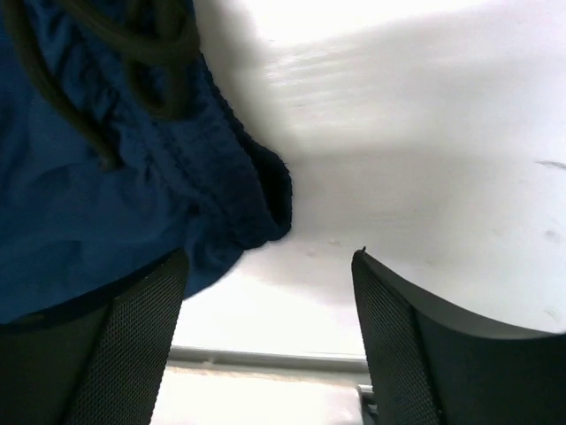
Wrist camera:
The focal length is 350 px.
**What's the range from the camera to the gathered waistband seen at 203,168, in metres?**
0.152 m

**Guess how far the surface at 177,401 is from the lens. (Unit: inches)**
13.6 in

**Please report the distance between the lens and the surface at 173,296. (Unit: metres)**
0.132 m

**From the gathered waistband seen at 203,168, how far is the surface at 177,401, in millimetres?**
293 mm

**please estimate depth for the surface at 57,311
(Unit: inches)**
3.2 in

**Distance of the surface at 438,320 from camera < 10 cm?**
yes

